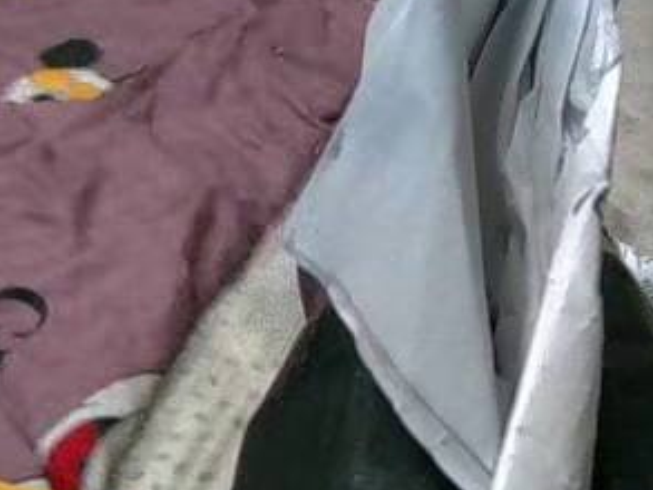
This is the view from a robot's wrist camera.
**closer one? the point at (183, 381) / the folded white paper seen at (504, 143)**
The folded white paper seen at (504, 143).

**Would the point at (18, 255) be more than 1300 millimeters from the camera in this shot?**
No.

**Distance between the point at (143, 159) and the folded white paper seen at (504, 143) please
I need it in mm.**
Roughly 622 millimeters.

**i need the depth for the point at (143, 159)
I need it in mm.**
Roughly 686 millimeters.

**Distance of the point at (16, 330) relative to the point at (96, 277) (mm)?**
Roughly 56 millimeters.

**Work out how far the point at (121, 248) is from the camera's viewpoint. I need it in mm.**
Roughly 601 millimeters.

